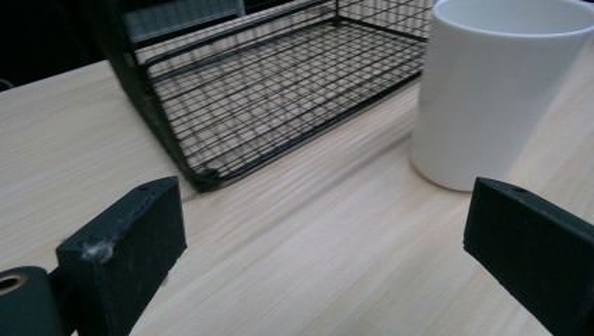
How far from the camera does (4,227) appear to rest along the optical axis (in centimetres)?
20.2

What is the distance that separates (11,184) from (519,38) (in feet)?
1.11

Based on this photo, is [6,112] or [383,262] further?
[6,112]

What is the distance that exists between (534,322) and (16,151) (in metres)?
0.39

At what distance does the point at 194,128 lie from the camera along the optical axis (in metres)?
0.27

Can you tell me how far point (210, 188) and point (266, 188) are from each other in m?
0.04

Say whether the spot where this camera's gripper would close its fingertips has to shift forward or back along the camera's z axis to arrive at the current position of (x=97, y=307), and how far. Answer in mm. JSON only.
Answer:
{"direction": "back", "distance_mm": 58}

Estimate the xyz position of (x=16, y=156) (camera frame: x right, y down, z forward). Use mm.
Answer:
(-244, -11, 262)

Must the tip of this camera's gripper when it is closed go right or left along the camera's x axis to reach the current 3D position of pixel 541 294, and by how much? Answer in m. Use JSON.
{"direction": "right", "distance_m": 0.047}

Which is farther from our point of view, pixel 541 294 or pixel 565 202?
pixel 565 202

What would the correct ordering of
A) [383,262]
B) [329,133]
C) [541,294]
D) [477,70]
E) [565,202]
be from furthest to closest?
[329,133] > [565,202] > [383,262] > [477,70] > [541,294]

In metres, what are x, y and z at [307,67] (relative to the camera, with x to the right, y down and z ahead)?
(0.012, -0.114, 0.345)

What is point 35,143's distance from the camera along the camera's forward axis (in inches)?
10.80

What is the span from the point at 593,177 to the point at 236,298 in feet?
0.78

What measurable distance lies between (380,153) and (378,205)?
0.05m

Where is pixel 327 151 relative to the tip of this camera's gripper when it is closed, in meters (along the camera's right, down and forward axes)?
(0.014, -0.020, 0.123)

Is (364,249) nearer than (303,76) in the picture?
Yes

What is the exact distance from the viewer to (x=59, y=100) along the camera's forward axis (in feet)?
1.10

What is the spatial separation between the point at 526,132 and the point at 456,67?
55 millimetres

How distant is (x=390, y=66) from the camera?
13.10 inches

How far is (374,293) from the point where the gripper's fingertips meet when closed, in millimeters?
73

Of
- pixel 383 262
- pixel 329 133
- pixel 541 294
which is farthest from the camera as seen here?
pixel 329 133

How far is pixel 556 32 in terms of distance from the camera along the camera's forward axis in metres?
0.16

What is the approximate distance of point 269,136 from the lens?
0.25 metres

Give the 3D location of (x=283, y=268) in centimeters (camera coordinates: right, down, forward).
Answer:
(-0.7, 5.4, 16.5)

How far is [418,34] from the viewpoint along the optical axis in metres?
0.40

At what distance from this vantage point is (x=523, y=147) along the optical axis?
0.570ft
